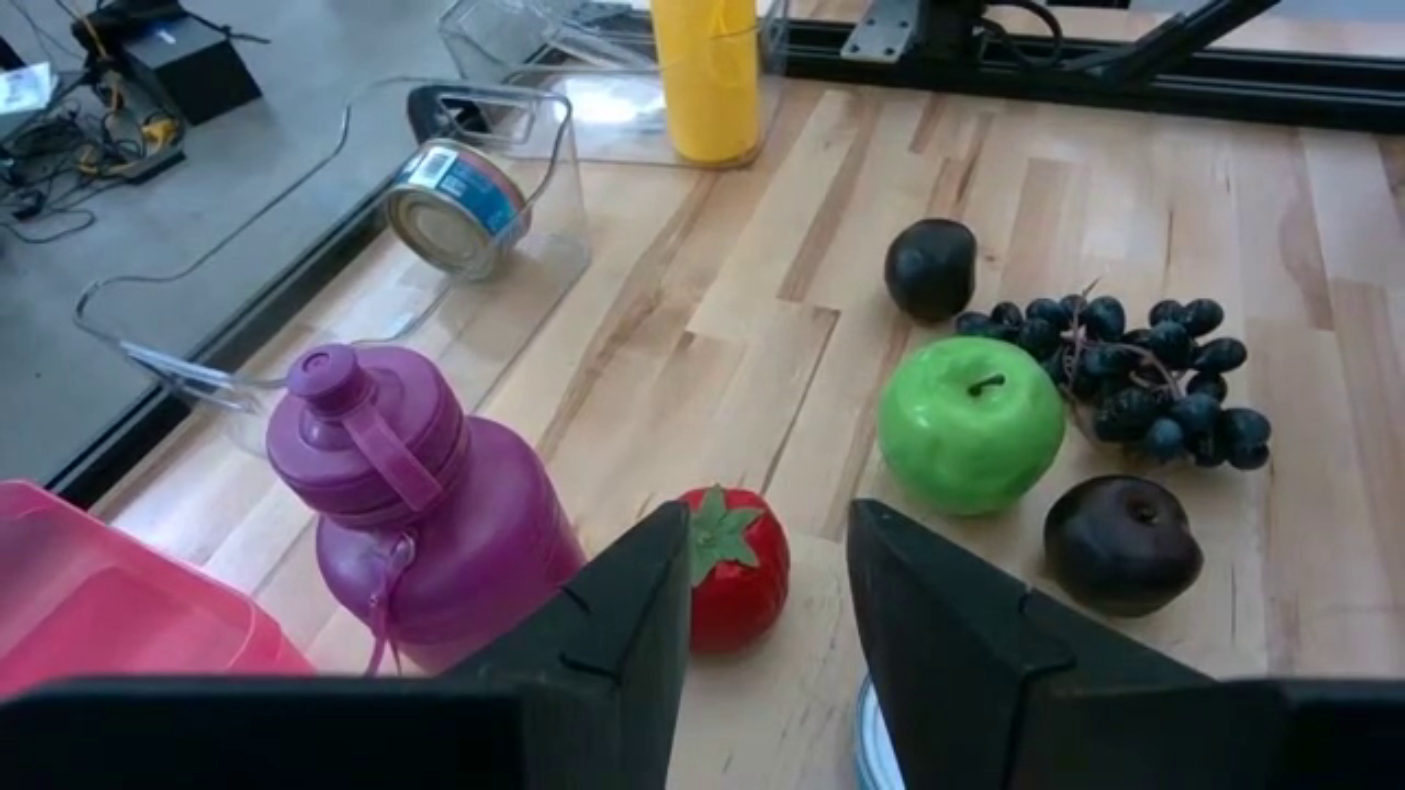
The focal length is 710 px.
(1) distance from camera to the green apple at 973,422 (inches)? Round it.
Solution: Approx. 12 inches
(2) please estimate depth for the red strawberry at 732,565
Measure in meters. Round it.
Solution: Approx. 0.27 meters
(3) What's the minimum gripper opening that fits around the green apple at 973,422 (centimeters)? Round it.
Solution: Approx. 8 centimeters
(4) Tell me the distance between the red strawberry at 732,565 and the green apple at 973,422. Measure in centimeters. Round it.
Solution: Approx. 12 centimeters
